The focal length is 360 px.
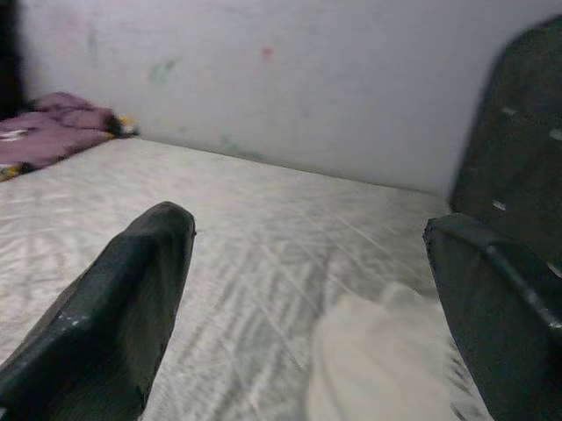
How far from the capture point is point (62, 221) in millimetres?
867

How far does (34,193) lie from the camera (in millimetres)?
978

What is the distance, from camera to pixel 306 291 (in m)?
0.717

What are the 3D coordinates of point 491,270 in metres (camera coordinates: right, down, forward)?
(0.043, 0.013, 0.072)

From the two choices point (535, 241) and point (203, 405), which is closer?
point (203, 405)

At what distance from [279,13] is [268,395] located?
110.8cm

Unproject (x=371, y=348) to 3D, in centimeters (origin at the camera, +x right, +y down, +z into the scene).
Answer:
(11.1, 16.9, 42.7)

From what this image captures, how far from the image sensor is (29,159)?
1.119m

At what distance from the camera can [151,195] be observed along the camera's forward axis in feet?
3.385

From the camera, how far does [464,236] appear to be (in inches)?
3.30

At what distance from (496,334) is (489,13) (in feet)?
3.842

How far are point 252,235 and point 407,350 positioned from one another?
0.532 metres

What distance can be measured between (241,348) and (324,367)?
18.3 centimetres

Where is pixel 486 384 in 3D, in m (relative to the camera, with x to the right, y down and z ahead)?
(0.044, 0.038, 0.076)

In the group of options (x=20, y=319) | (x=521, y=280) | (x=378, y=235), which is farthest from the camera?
(x=378, y=235)

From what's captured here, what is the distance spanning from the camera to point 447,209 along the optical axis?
1.101 metres

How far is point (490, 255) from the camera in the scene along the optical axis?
73mm

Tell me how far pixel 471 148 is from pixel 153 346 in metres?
1.141

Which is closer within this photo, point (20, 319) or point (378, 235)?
point (20, 319)

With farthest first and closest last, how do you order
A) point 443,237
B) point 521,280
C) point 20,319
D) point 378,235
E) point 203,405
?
1. point 378,235
2. point 20,319
3. point 203,405
4. point 443,237
5. point 521,280

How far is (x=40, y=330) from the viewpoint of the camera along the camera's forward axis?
0.181ft

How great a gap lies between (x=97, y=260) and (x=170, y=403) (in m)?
0.504

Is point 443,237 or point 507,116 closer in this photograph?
point 443,237
